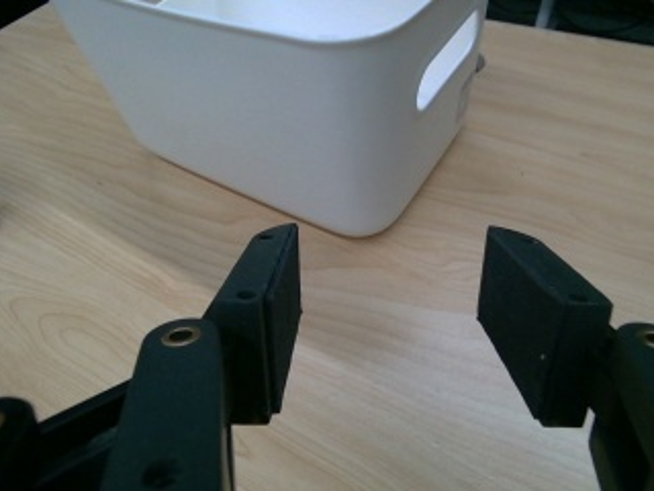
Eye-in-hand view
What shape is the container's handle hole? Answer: An elongated oval slot
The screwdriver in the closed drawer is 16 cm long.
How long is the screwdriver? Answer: The screwdriver is 16 cm long.
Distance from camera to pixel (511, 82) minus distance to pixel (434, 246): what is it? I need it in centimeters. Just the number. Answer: 9.6
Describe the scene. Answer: A white plastic bin with a cut-out handle sits on a light wood-grain table. The two dark jaws of an open gripper reach in from the bottom of the view, with nothing held between them.
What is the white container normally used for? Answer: It is used for storing and carrying small items.
